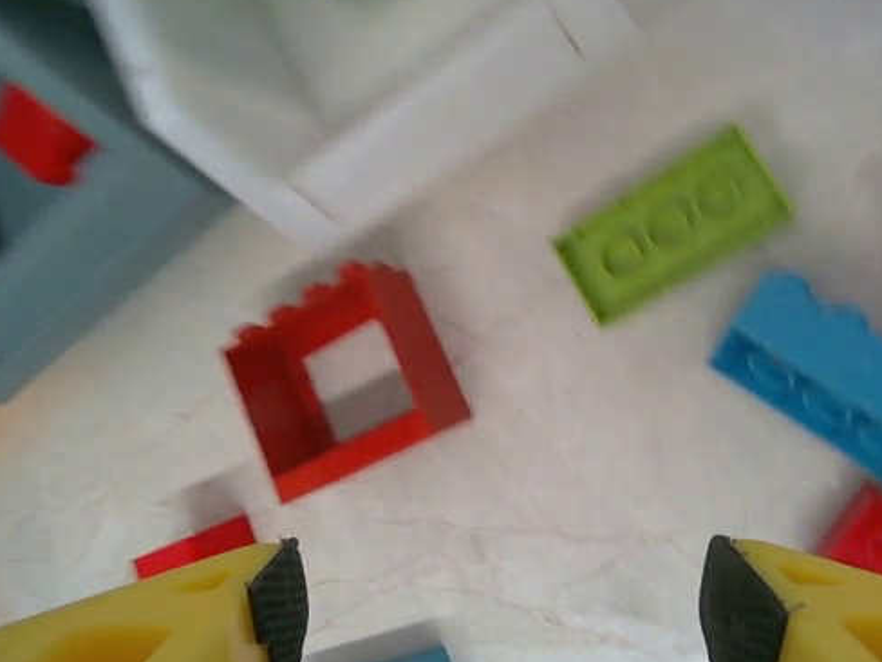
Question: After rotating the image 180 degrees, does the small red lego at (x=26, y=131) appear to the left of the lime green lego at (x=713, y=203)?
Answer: no

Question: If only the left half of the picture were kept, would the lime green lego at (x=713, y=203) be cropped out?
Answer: yes

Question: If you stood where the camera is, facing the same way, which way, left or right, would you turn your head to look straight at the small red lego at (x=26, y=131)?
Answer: left

